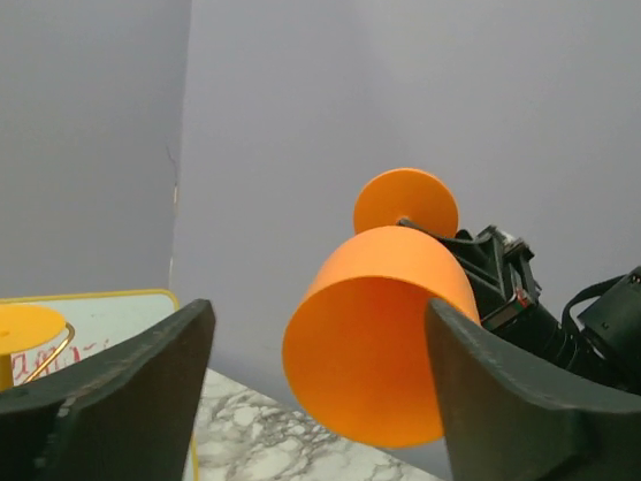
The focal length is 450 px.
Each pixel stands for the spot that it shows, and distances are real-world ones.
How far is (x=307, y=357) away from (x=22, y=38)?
66.0 cm

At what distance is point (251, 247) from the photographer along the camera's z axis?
0.865 metres

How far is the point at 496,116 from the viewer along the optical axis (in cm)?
61.4

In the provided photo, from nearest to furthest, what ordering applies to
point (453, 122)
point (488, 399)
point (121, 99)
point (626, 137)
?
point (488, 399), point (626, 137), point (453, 122), point (121, 99)

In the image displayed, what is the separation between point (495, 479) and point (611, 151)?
1.990 feet

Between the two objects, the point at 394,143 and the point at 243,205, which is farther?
the point at 243,205

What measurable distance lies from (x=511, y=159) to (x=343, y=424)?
534 mm

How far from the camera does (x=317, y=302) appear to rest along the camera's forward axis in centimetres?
17.5

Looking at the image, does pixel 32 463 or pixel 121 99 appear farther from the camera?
pixel 121 99

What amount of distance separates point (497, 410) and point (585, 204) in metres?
0.601

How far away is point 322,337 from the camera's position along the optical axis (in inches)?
7.06

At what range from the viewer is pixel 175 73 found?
84.7 cm

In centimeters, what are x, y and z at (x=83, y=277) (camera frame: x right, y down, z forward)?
(-41.2, 6.5, 79.5)

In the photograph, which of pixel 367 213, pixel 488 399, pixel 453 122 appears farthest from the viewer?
pixel 453 122

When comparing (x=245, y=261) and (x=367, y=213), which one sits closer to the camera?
(x=367, y=213)

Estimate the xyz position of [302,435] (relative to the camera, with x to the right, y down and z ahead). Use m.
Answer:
(-0.031, 0.332, 0.759)

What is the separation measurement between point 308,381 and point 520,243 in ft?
0.716

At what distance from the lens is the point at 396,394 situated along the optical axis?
0.585ft

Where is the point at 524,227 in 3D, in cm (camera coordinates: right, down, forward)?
(28.8, -1.9, 62.5)

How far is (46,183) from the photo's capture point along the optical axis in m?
0.693

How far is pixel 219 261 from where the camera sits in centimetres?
90.9

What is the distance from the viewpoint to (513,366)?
8.8cm

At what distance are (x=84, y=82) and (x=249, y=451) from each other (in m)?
0.624
